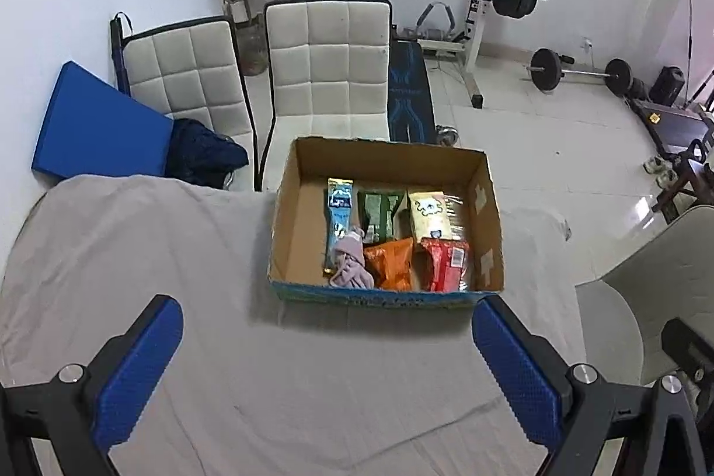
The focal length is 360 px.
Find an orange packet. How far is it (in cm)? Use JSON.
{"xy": [390, 263], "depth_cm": 52.6}
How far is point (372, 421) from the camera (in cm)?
43.2
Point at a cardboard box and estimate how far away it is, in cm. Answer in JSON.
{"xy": [487, 228], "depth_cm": 53.3}
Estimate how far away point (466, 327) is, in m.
0.510
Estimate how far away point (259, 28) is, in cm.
189.8
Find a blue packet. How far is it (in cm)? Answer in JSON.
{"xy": [339, 214], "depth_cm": 60.4}
